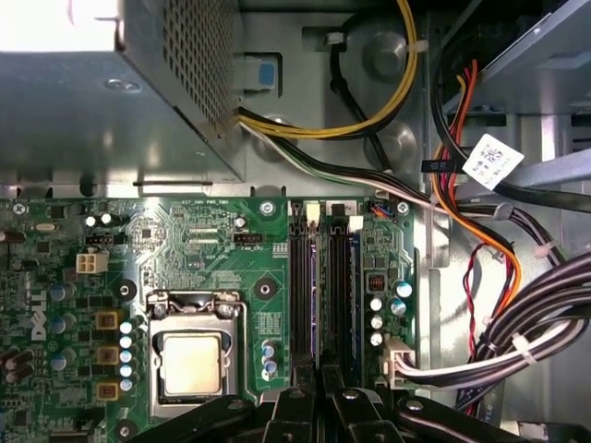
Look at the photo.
The spot at pixel (455, 54) is less than 0.06 m from camera, true? Return a boolean.
false
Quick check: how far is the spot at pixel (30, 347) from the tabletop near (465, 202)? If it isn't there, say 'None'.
None
need distance the spot at pixel (172, 260) to the spot at pixel (211, 396)
About 0.073 m, straight-line.
